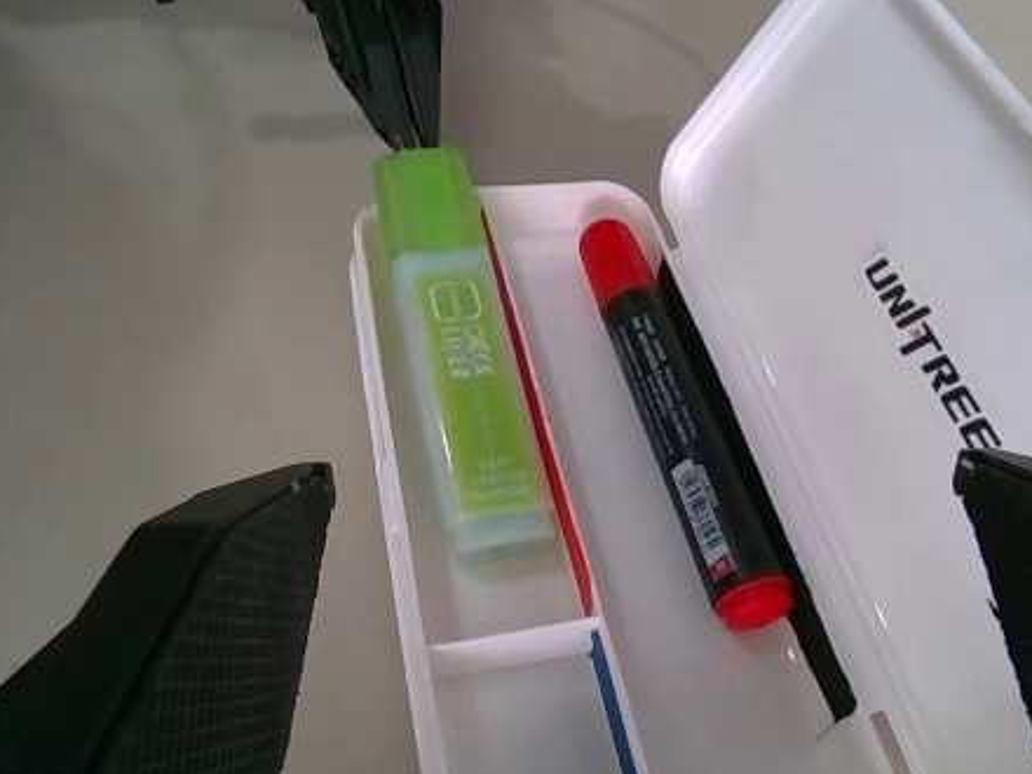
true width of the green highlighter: 2.5 cm
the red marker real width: 1.6 cm
